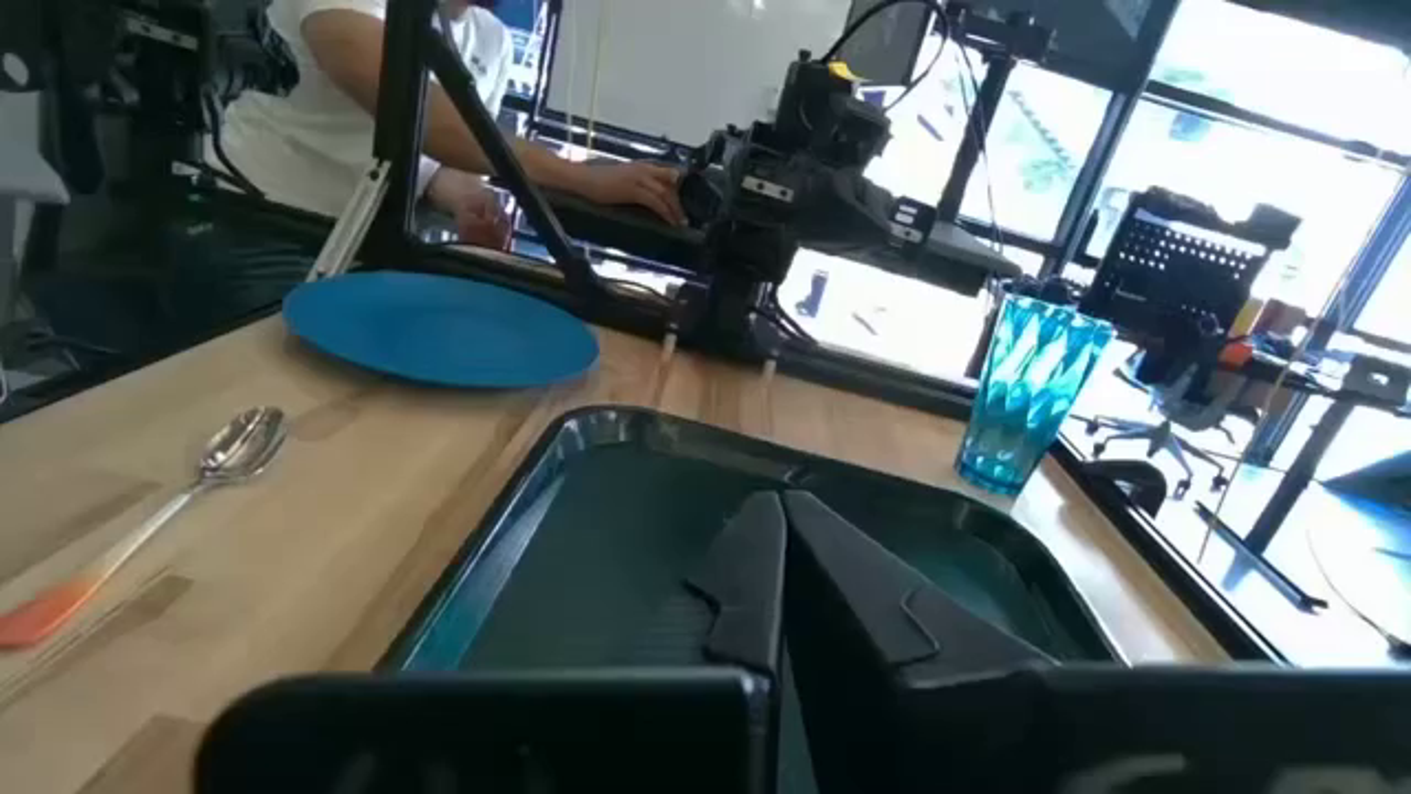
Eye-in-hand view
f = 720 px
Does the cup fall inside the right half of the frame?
Yes

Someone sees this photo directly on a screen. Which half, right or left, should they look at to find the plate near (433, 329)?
Left

